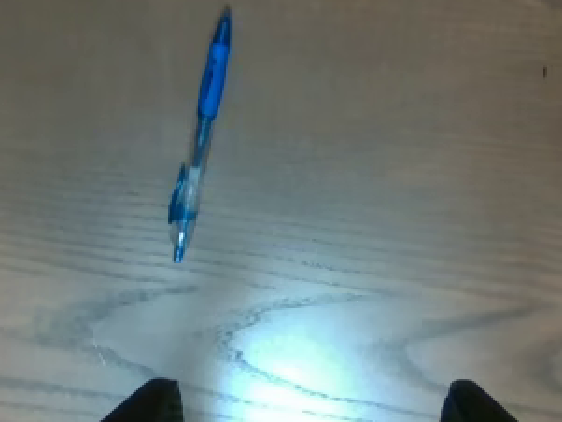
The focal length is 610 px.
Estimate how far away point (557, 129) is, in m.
0.363
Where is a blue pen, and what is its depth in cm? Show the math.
Location: (187, 189)
Edges: (173, 259), (222, 14)
Apparent size = √((222 - 173)² + (259 - 14)²) = 250 px
Actual size ≈ 14.4 cm
Depth = focal length · actual size / apparent size = 610 · 14.4 / 250 = 35.1 cm
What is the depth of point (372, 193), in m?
0.364
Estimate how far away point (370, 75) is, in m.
0.349
